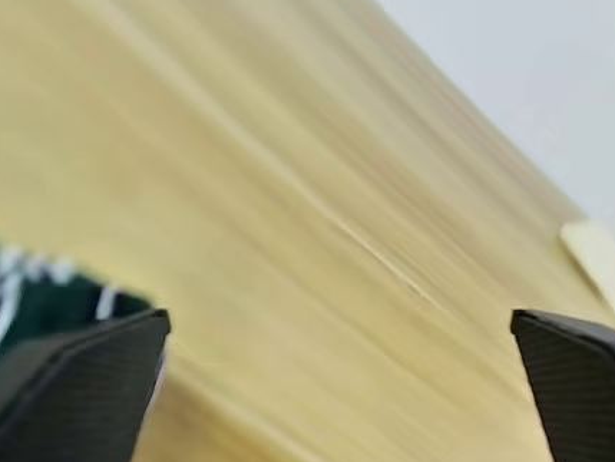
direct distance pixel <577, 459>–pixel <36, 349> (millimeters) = 90
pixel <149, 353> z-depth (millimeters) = 87
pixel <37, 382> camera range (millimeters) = 54
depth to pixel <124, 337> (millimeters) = 75
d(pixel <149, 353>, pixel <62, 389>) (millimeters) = 29
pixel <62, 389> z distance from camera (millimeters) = 58
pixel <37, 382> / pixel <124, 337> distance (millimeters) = 21
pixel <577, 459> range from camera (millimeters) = 71
